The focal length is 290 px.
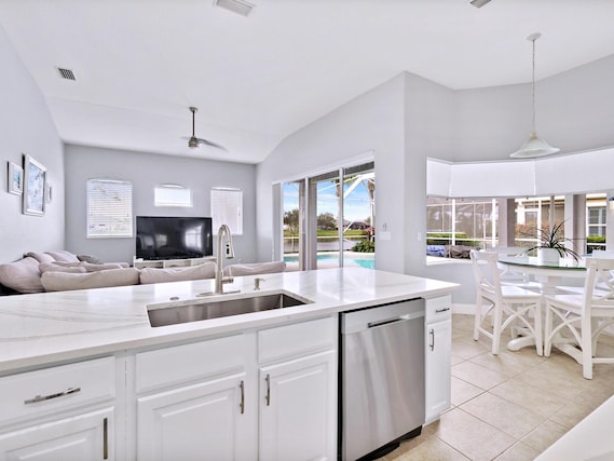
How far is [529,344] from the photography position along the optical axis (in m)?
2.98

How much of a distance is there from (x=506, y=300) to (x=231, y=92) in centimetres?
407

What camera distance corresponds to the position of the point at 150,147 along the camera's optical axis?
6.03 metres

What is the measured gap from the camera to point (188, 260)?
626 cm

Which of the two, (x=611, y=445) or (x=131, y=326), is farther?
(x=131, y=326)

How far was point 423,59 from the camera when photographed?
3347mm

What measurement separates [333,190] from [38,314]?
158 inches

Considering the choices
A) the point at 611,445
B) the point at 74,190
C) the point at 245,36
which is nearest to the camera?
the point at 611,445

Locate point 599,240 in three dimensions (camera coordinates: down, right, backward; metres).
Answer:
(0.12, 3.66, -3.70)

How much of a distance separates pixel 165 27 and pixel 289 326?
2962 millimetres

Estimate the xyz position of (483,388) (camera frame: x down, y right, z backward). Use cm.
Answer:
(121, 136, -227)

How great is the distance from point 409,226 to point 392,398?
239 cm

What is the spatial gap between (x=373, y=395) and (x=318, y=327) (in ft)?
1.68

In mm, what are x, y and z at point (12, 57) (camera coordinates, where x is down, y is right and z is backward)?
(-1710, -2915, -2909)

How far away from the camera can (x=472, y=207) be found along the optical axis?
440cm

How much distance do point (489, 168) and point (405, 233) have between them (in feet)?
5.64

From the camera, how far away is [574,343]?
9.68 ft

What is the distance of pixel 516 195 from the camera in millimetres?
4107

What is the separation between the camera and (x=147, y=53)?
3.10 metres

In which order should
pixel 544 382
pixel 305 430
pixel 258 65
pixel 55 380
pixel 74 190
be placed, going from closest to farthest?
pixel 55 380 → pixel 305 430 → pixel 544 382 → pixel 258 65 → pixel 74 190

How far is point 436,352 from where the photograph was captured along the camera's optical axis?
5.80 feet

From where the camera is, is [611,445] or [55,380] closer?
[611,445]

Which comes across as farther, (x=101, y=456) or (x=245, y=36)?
(x=245, y=36)
